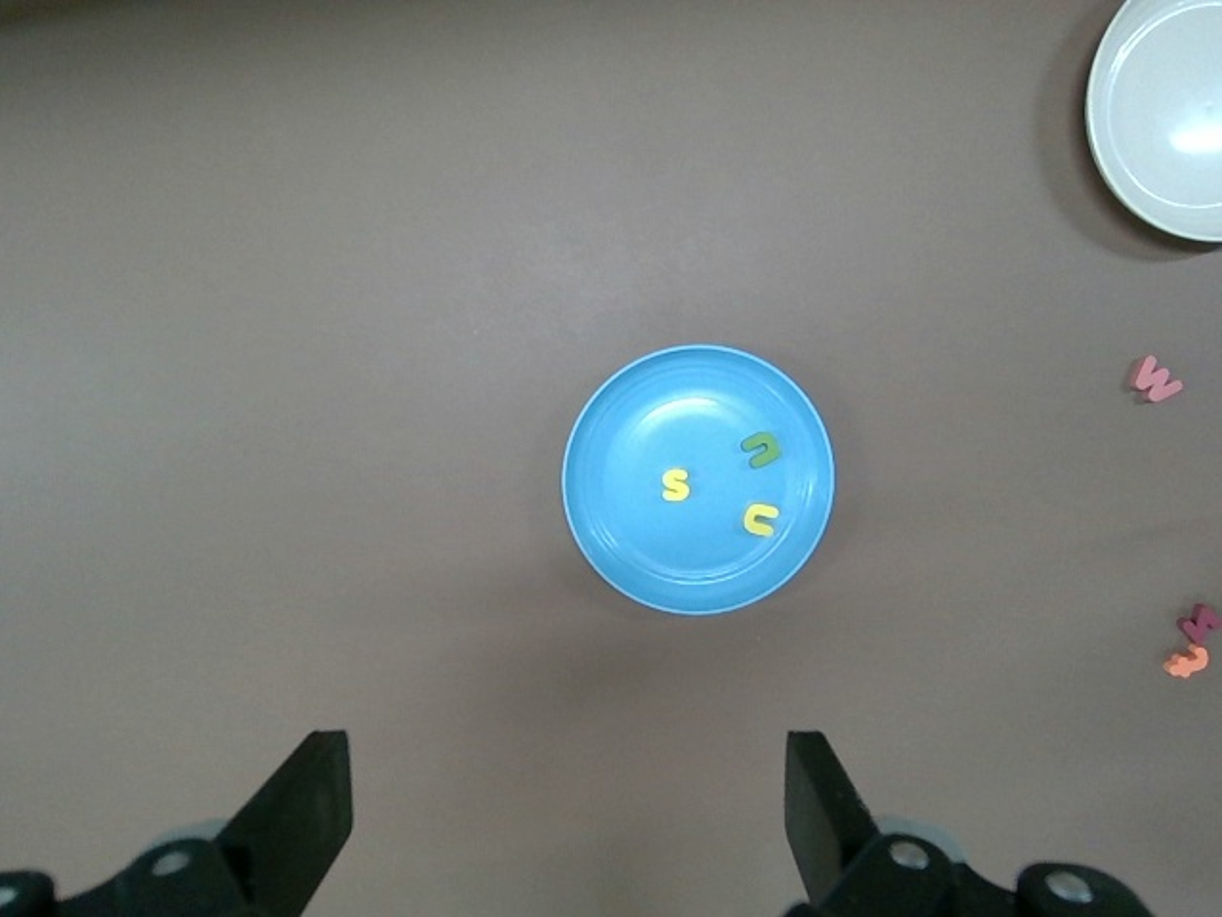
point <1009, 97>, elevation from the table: 0.00 m
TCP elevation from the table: 0.40 m
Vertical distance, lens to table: 0.56 m
